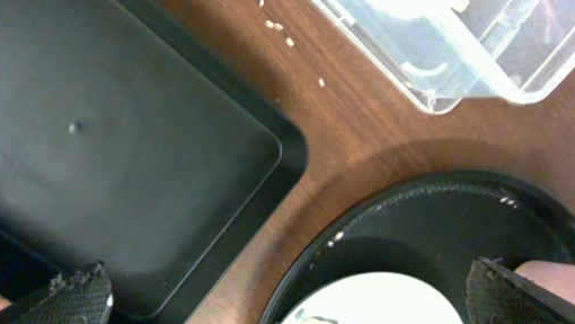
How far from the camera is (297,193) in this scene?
287 mm

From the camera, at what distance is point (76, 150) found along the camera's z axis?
249 millimetres

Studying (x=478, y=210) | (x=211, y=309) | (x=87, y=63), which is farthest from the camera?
(x=478, y=210)

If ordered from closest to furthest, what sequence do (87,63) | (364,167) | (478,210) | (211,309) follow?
(87,63), (211,309), (364,167), (478,210)

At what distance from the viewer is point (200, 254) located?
0.273m

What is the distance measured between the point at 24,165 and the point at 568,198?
0.463 metres

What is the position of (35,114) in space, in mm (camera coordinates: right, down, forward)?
(-167, -32, 242)

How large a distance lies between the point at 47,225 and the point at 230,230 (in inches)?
4.82

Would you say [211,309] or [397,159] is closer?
[211,309]

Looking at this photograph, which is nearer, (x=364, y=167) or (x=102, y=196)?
(x=102, y=196)

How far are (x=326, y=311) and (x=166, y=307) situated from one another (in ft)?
0.396

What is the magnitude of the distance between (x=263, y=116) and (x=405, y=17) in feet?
0.394

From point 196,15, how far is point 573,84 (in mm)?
353

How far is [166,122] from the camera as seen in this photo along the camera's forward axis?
26.1 centimetres

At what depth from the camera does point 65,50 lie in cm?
24.3

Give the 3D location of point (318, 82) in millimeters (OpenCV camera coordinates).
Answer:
(24, -62, 286)

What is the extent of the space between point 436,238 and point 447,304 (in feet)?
0.172

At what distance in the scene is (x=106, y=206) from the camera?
256mm

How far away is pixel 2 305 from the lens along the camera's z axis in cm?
24.5

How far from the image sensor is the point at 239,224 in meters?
0.271

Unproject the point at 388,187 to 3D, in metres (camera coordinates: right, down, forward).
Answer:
(0.082, 0.021, 0.296)

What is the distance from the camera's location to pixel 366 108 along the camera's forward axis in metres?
0.297

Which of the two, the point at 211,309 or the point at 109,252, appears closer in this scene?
the point at 109,252
